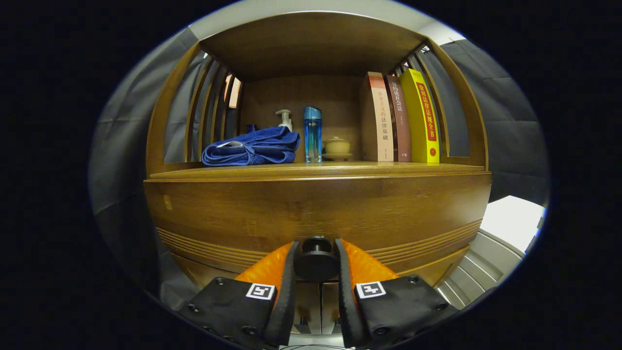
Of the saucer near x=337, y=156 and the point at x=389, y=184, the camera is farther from the saucer near x=337, y=156.
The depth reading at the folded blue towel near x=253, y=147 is 241 millimetres.
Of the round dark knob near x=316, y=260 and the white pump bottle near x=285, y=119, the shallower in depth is the round dark knob.
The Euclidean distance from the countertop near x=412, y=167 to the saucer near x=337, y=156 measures 291 millimetres.
